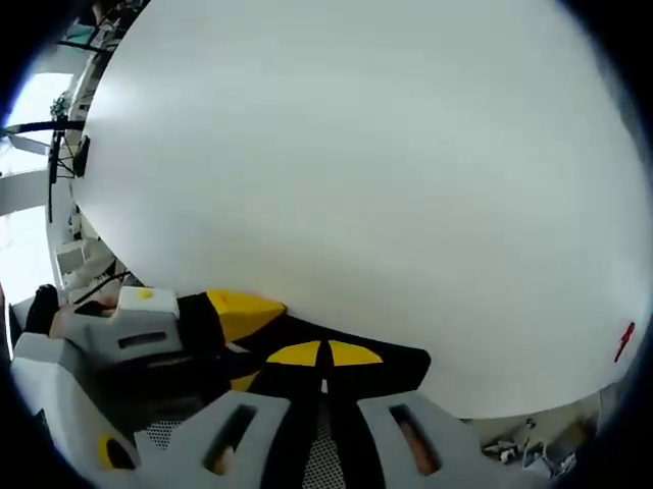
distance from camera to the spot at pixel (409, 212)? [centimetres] 12 cm
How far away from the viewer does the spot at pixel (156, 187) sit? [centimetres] 16 cm
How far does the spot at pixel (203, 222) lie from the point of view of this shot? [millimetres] 150 mm
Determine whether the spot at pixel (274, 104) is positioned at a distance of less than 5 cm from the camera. no
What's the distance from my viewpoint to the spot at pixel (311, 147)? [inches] 5 in
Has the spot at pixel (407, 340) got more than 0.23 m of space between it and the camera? no
